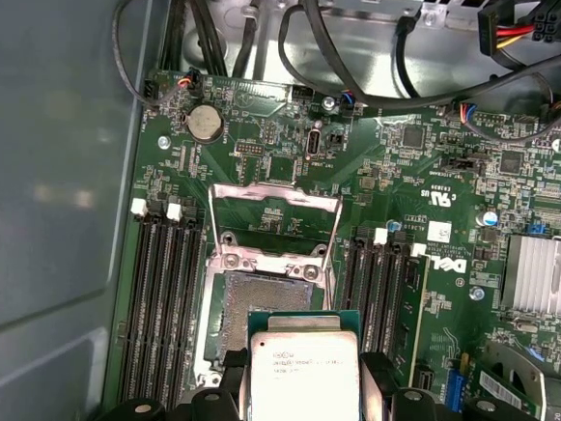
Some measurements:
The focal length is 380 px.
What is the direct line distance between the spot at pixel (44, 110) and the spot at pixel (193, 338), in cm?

14.4 cm

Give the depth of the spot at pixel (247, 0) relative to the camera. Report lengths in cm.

24.7 cm

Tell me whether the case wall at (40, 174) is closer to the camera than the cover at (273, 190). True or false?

true

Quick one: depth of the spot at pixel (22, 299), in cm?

15.2 cm

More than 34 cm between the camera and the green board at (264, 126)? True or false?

false

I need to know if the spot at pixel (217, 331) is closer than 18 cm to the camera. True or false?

false

